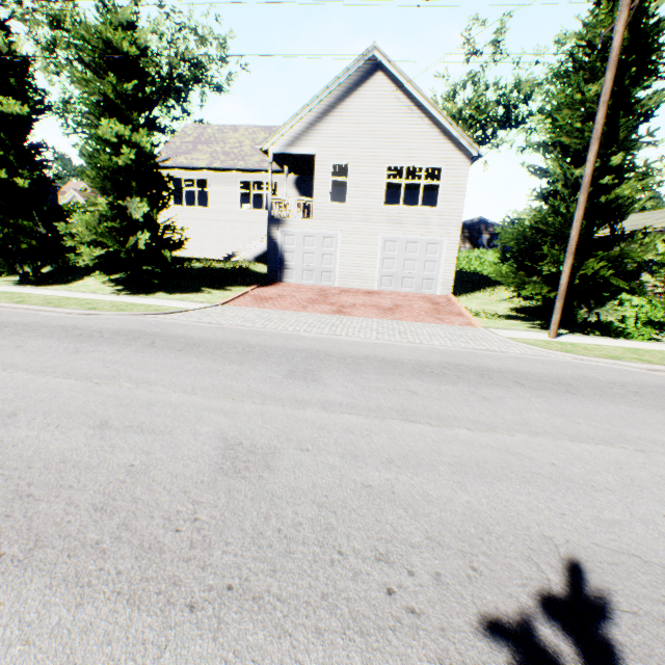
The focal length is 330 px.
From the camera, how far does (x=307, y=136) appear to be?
55.8 ft

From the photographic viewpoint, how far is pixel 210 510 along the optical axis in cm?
299

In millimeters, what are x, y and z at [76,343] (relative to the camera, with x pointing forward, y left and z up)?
(7355, 5666, -241)

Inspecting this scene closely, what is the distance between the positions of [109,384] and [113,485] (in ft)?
8.96

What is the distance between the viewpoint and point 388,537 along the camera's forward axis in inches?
111

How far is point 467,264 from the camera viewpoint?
32781 millimetres

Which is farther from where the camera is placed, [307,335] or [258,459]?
[307,335]

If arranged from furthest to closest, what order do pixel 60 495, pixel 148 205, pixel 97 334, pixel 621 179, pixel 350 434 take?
pixel 148 205 → pixel 621 179 → pixel 97 334 → pixel 350 434 → pixel 60 495

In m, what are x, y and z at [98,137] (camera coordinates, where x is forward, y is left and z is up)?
(12.38, 8.73, 7.26)

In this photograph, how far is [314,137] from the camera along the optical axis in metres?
17.0

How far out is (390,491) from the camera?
3.37 meters

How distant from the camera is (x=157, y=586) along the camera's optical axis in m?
2.31

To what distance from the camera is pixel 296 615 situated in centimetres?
218

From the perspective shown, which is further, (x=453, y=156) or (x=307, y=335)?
(x=453, y=156)

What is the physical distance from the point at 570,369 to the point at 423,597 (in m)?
7.46

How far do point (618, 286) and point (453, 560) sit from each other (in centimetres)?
1291

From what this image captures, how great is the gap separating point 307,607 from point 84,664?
1273mm

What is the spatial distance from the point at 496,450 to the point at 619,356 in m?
7.38

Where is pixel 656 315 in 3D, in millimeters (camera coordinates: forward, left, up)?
(10820, -10533, 558)

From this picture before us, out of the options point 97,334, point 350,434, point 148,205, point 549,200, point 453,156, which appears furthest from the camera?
point 453,156

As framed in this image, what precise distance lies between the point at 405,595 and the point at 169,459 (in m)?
2.68

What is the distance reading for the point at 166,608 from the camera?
85.6 inches

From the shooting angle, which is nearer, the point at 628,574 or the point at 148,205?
the point at 628,574
